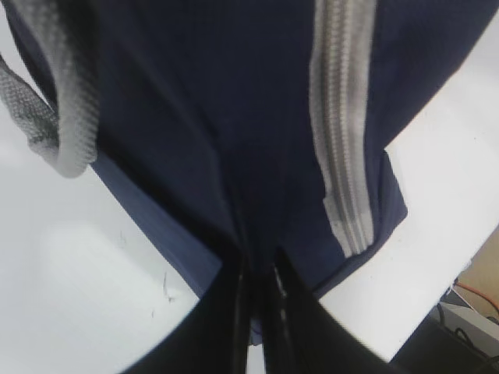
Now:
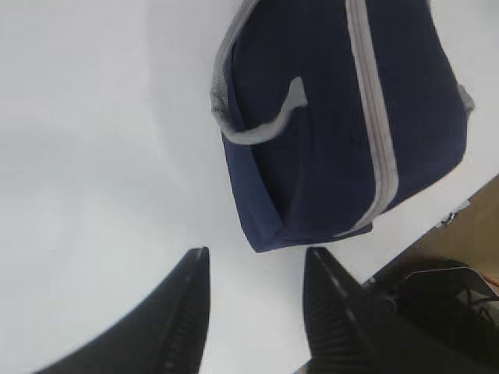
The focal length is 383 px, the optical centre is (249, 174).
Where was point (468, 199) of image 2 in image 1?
[471, 260]
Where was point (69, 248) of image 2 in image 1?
out of view
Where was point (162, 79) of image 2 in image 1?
out of view
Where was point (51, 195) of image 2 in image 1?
out of view
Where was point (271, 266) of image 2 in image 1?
out of view
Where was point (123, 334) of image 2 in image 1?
on the gripper
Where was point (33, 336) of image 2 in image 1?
out of view
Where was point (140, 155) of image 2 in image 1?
out of view
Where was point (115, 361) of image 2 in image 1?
on the gripper
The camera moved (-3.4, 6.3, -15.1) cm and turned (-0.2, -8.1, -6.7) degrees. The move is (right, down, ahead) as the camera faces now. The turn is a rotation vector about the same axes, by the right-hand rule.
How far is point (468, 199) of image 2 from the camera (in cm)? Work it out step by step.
In image 1: (471, 260)
Lens distortion: small
Without the rotation = (471, 260) rotated by (0.2, 8.1, 6.7) degrees = (537, 298)
Parallax in y = 298 − 199 = 99 px
Pixels from centre = 298 − 174 = 124 px
Depth = (focal length × move down − pixels from centre × move ahead) / parallax = (383 × 6.3 − 124 × (-15.1)) / 99 = (2412.9 − (-1872.4)) / 99 = 4285.3 / 99 = 43.3 cm
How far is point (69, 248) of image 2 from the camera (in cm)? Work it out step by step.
In image 1: out of view, so can't triangulate
Depth by eye ≈ 34.6 cm
